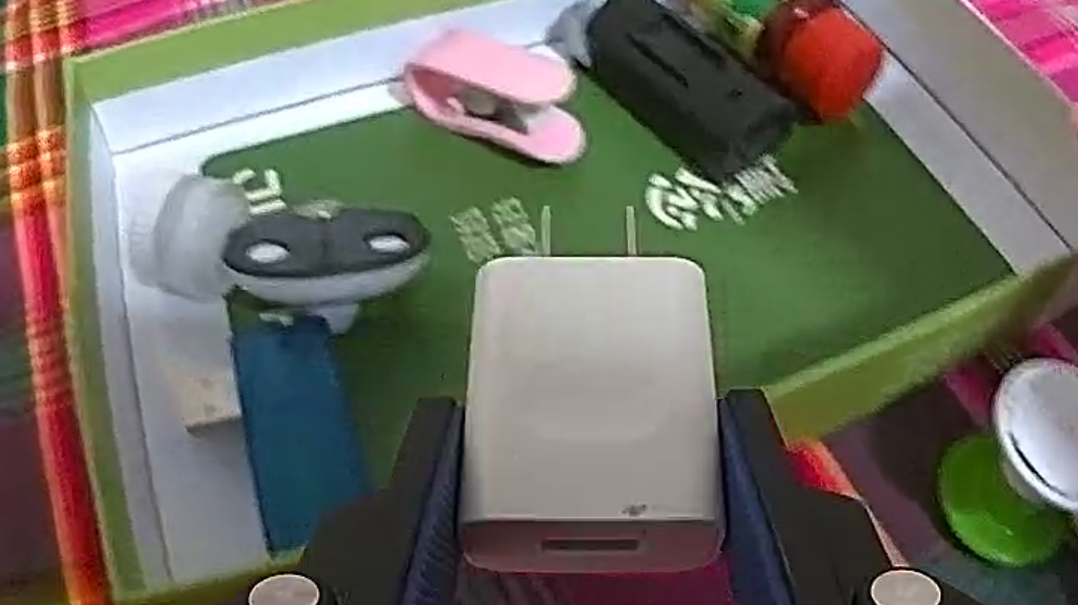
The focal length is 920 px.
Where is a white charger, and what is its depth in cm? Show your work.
Pixel: (586, 471)
Edge pixels: (465, 414), (716, 414)
Apparent size = 716 - 465 = 251 px
Physical size ≈ 3.1 cm
Depth = focal length * physical size / apparent size = 920 * 3.1 / 251 = 11.4 cm
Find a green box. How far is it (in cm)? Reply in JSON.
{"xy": [180, 100], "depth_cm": 23.2}
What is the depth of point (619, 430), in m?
0.11
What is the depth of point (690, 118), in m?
0.23
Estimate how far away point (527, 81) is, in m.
0.23
